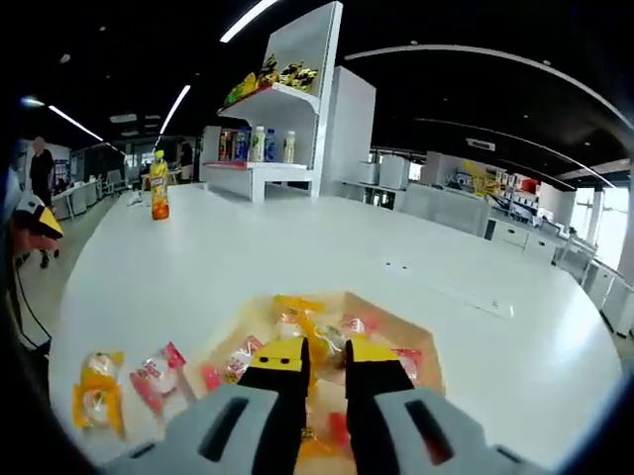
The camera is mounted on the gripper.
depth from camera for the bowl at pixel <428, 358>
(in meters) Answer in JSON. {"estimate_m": 0.148}
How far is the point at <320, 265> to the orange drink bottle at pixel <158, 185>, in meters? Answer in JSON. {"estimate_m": 0.550}
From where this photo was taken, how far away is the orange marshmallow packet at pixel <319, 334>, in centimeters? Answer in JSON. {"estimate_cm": 10.5}
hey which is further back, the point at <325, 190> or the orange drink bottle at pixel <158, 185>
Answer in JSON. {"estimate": "point at <325, 190>"}
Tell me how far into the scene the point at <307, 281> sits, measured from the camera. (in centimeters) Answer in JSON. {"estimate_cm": 31.3}
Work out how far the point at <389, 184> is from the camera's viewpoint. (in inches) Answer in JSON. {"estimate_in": 90.6}
